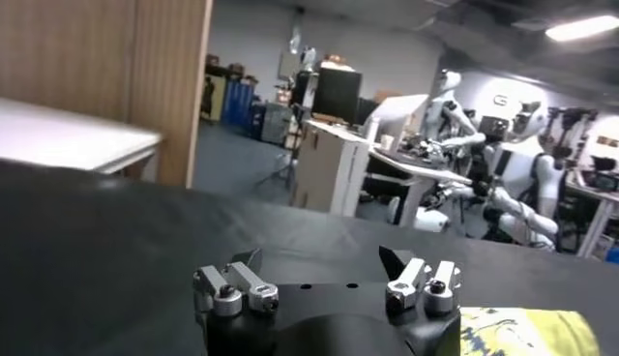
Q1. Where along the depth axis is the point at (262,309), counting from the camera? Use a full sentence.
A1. The point at (262,309) appears at a camera distance of 15.1 centimetres.

